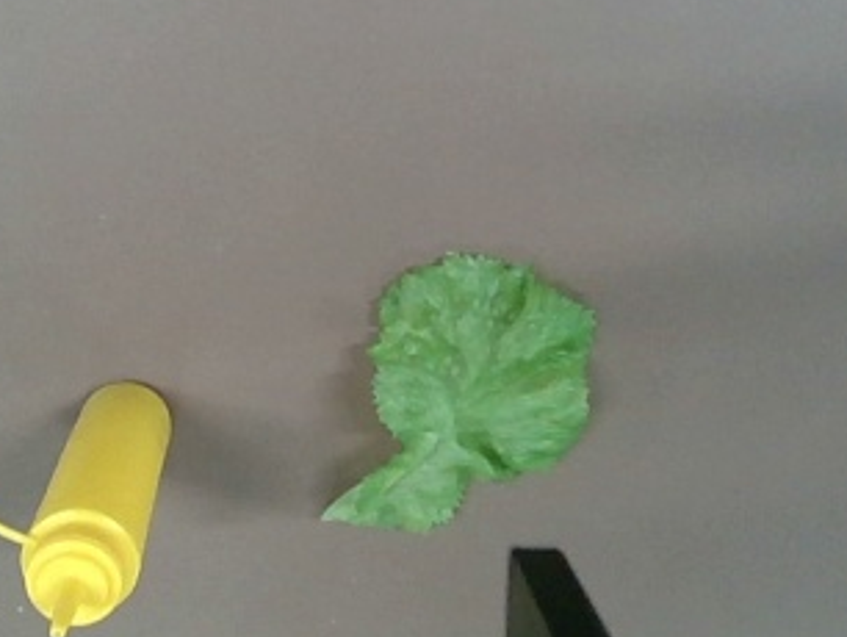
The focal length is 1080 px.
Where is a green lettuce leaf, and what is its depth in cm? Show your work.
Pixel: (480, 350)
Endpoints: (441, 523), (508, 265)
Size in pixels = sqrt((508 - 441)**2 + (523 - 265)**2) = 267 px
True size ~ 14.1 cm
Distance from the camera = focal length * true size / size in pixels = 1080 * 14.1 / 267 = 57.0 cm
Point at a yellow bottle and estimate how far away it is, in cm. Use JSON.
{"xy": [92, 522], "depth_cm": 42.2}
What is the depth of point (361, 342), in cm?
54.9
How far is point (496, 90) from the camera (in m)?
0.522
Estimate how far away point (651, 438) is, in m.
0.555
